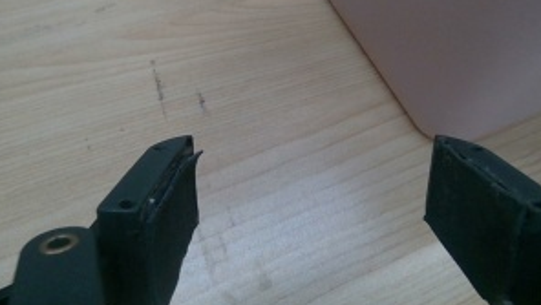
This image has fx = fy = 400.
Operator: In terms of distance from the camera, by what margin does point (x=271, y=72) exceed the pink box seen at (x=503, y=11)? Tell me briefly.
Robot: 8.7 centimetres.
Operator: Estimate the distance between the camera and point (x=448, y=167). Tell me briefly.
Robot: Maybe 9.2 centimetres.
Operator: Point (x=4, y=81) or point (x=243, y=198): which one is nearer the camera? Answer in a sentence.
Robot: That would be point (x=243, y=198).
